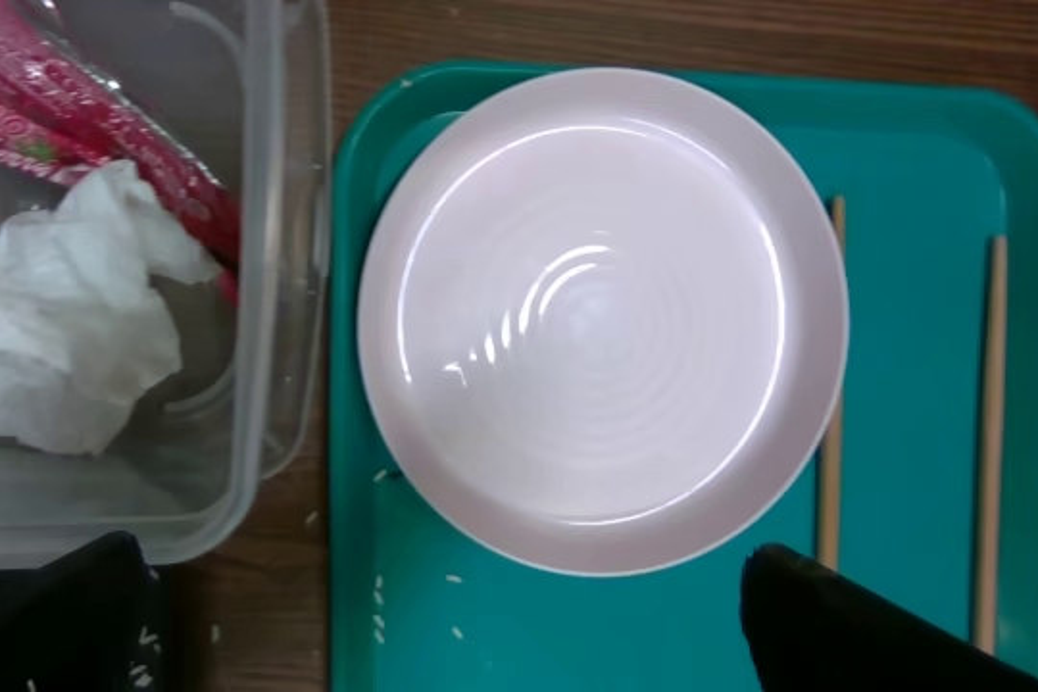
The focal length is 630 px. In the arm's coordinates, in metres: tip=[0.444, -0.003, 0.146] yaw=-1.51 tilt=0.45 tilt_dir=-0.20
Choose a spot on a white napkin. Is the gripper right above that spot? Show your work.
White napkin: pixel (4, 337)
Spot straight below the gripper: (401, 432)
Gap right in the picture ≈ -0.129 m
Gap up in the picture ≈ 0.034 m
Picture right, in the arm's axes = (cos(yaw), sin(yaw)) = (cos(-1.51), sin(-1.51)) = (0.061, -0.998)
Picture up, in the arm's axes = (-sin(yaw), cos(yaw)) = (0.998, 0.061)
Move = gap right × picture right + gap up × picture up = -0.129 × (0.061, -0.998) + 0.034 × (0.998, 0.061) = (0.026, 0.131) m
Goal = tip + move = (0.444, -0.003) + (0.026, 0.131) = (0.470, 0.128) m
Distance to move = √(0.026² + 0.131²) = 0.134 m
Lined up (within 0.02 m)? 0.134 ≥ 0.02, so no
